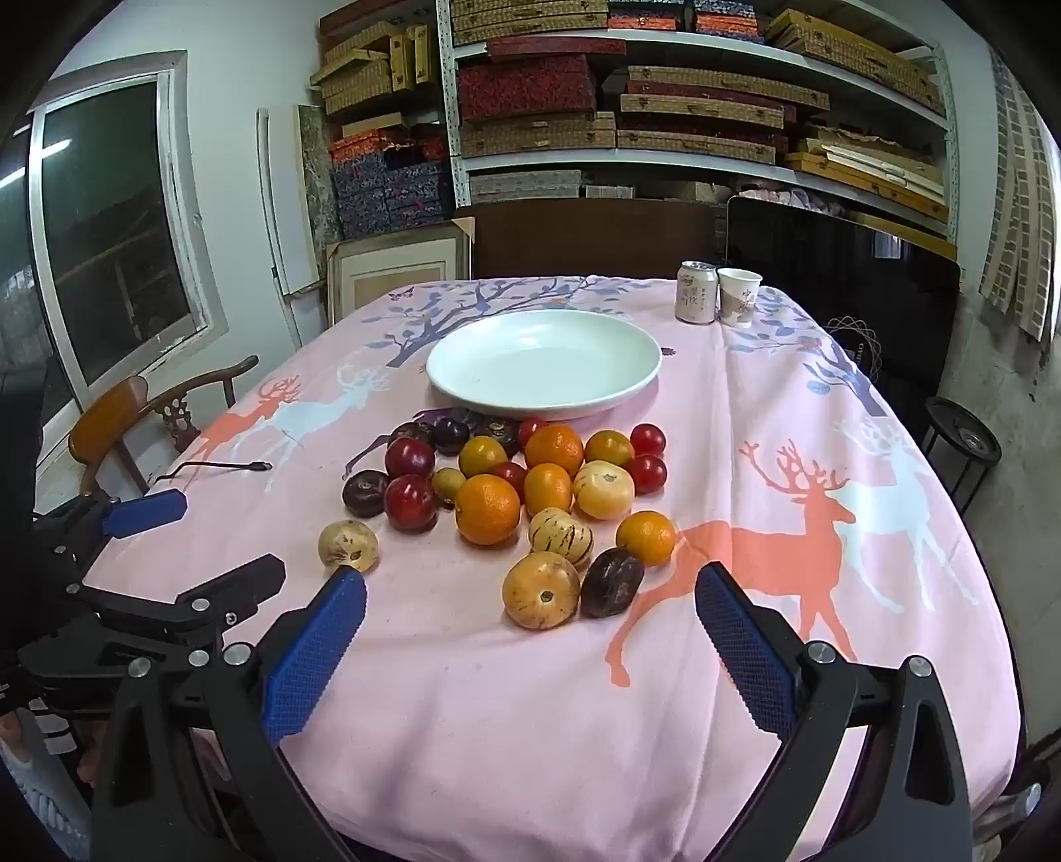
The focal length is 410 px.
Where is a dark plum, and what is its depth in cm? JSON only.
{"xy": [612, 582], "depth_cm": 20.8}
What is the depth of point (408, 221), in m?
1.391
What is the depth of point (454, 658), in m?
0.205
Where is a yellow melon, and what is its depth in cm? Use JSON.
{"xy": [541, 591], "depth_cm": 21.2}
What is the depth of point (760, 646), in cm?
7.1
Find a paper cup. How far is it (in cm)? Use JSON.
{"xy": [738, 297], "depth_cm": 53.2}
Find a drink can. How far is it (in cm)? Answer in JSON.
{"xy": [697, 292], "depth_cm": 54.4}
